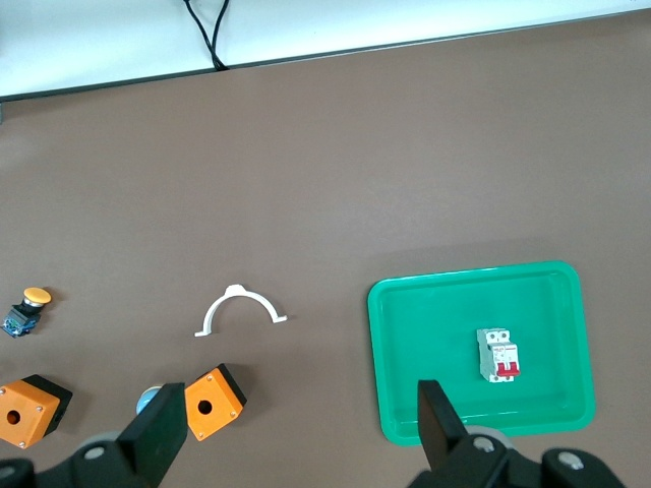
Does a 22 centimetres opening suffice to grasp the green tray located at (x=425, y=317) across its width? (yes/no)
no
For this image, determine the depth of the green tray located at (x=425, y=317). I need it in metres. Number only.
0.644
